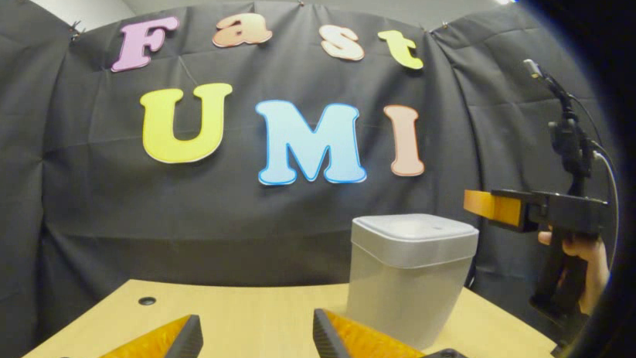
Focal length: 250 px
- what is distance of the spot at pixel [76, 338] to the camera
Measure in centimeters. Roughly is fine. Tell me briefly.
- The spot at pixel [76, 338] sits 23 cm from the camera.
- Q: distance between the spot at pixel [64, 118] and the spot at pixel [47, 284] (centimeters)? Roughly is fine. Use a full sentence.
- distance from the spot at pixel [64, 118] to the spot at pixel [47, 284] is roughly 81 cm
- I'd like the distance from the camera to the spot at pixel [47, 284]. Measure in centimeters. Roughly is fine. Use a full sentence.
- The spot at pixel [47, 284] lies at roughly 43 cm from the camera.
- Compute the depth of the spot at pixel [64, 118] in camera coordinates. Measure in centimeters. Roughly is fine. Use a full sentence.
- The estimated depth of the spot at pixel [64, 118] from the camera is 56 cm.
- From the viewpoint of this shot, is the spot at pixel [202, 153] under 200 cm away?
- Yes
- how far is it the spot at pixel [260, 260] to the spot at pixel [202, 153]
Measure in centimeters. Roughly is fine. Use a full sentence.
- Measured point to point, the spot at pixel [260, 260] and the spot at pixel [202, 153] are 46 cm apart.
- Let me check the distance from the spot at pixel [260, 249] to the spot at pixel [328, 197]. Measure in centimeters. Roughly is fine. Use a full sentence.
- From the spot at pixel [260, 249] to the spot at pixel [328, 197] it is 30 cm.
- Please tell me the depth of the spot at pixel [328, 197] as seen from the camera. Measure in centimeters. Roughly is fine. Use a full sentence.
- The range from the camera to the spot at pixel [328, 197] is 83 cm.
